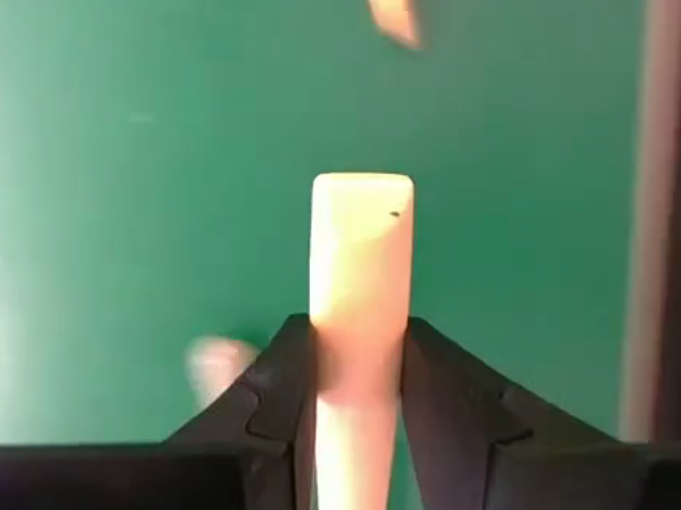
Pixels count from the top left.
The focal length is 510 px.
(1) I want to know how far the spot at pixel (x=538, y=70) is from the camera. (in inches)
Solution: 5.6 in
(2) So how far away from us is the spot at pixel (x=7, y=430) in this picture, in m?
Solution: 0.201 m
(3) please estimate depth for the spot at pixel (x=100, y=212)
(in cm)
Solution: 17.5 cm
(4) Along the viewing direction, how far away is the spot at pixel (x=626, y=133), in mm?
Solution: 141 mm
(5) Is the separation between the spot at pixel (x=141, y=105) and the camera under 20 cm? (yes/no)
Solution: Yes
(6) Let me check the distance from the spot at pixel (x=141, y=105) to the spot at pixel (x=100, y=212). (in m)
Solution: 0.041 m
